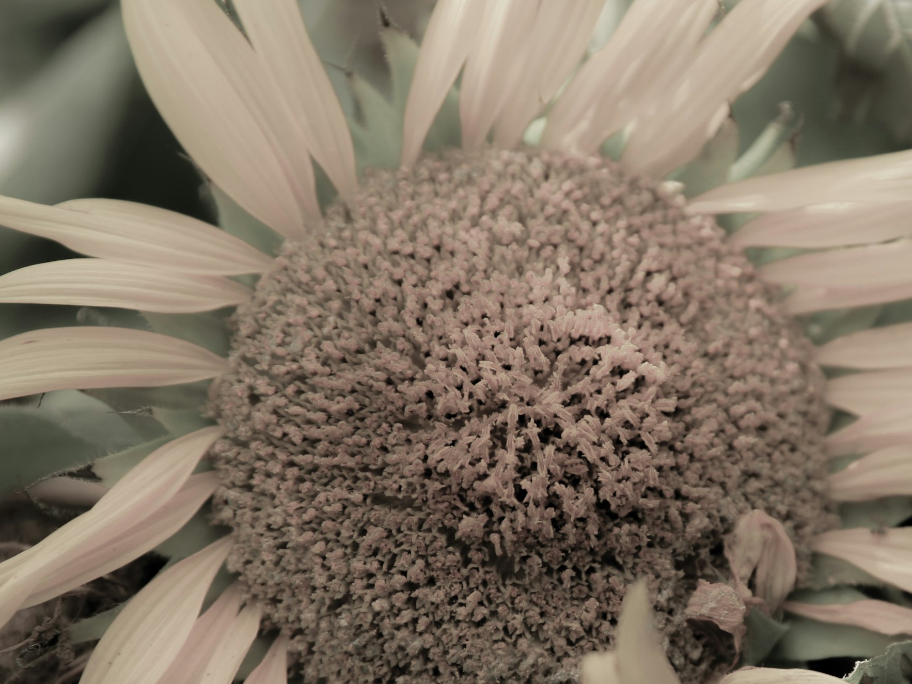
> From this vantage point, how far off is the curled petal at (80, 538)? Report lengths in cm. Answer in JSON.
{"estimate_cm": 31}
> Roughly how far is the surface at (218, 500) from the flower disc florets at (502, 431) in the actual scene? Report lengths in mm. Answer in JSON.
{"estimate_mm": 53}
